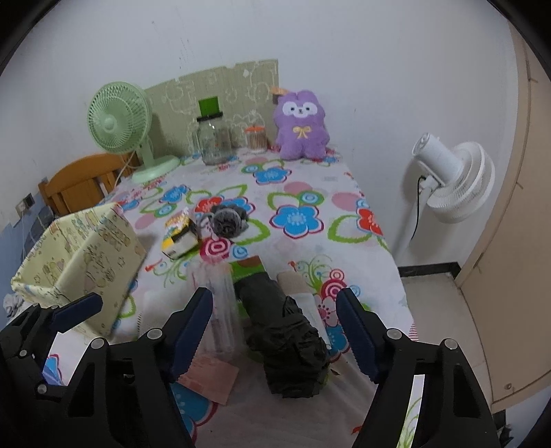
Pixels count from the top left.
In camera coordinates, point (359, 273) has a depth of 9.1 inches.
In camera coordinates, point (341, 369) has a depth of 6.0 inches.
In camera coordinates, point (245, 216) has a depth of 12.5 inches.
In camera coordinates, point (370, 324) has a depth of 3.1 inches.
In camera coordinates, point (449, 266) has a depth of 38.4 inches.
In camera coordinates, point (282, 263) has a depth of 10.0 inches.
